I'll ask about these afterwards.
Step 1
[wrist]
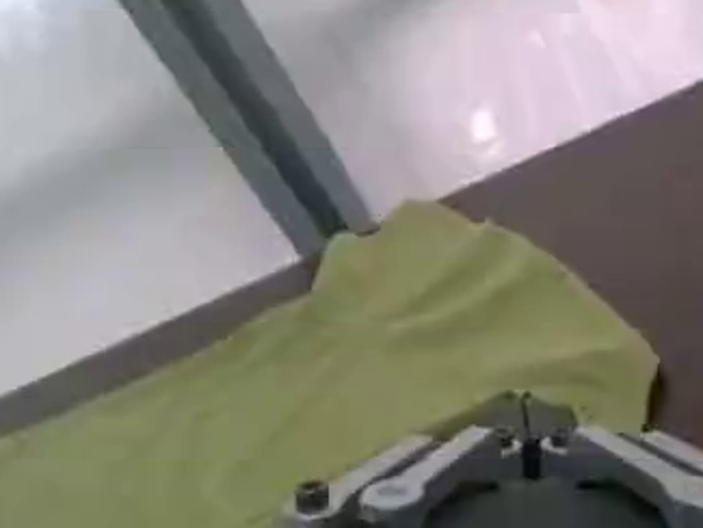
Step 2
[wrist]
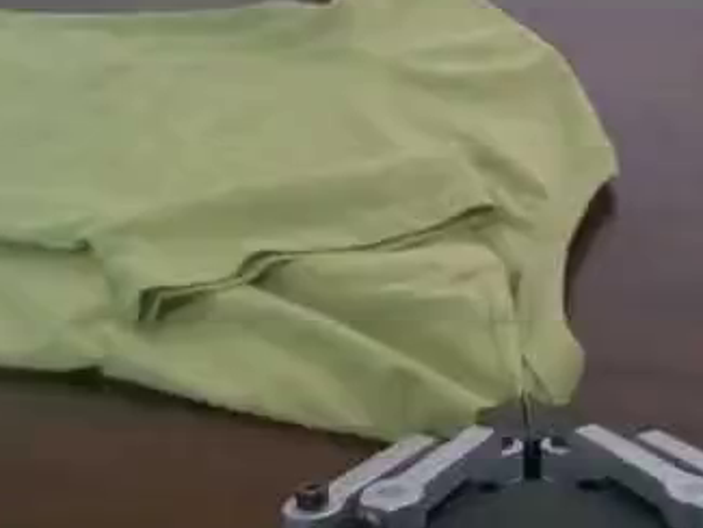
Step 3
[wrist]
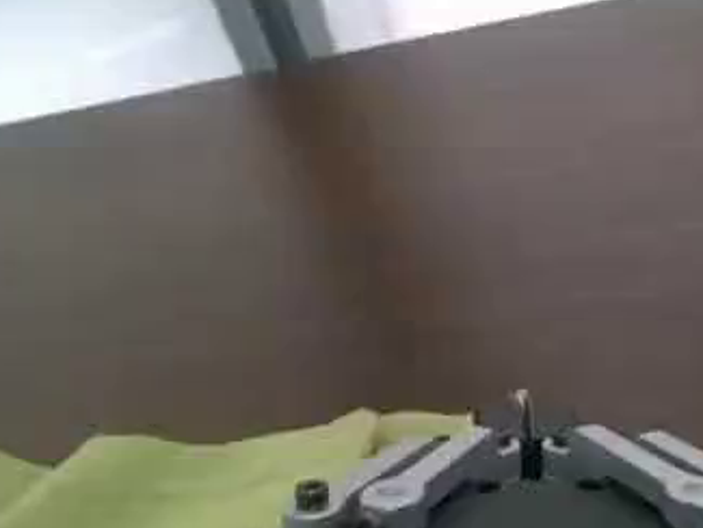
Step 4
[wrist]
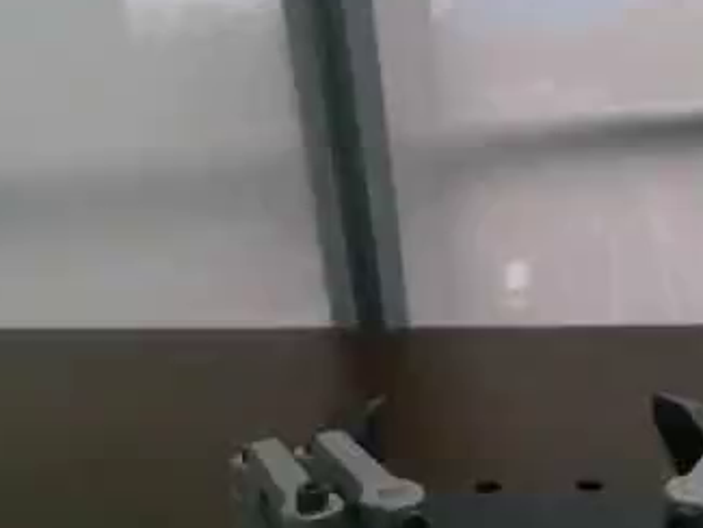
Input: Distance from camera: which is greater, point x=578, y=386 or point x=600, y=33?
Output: point x=600, y=33
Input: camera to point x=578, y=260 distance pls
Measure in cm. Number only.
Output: 78.3
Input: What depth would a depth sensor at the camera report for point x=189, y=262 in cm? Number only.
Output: 92.2
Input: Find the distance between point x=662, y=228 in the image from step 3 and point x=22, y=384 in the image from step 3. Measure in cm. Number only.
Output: 26.6
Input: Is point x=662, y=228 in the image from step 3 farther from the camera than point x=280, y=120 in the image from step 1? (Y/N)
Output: N
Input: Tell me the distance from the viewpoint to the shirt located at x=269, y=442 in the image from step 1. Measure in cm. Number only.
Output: 40.2
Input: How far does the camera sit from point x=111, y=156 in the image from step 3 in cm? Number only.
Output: 49.1
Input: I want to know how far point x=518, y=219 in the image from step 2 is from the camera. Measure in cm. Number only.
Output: 33.1
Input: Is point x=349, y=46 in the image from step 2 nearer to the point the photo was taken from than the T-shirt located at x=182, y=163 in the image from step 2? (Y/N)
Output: N
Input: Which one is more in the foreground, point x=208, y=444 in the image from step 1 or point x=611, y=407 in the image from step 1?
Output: point x=611, y=407 in the image from step 1
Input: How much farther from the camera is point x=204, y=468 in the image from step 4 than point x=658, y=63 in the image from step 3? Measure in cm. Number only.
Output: 14.5
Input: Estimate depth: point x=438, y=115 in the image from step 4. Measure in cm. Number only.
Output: 77.8
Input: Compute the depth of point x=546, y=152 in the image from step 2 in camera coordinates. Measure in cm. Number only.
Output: 36.9
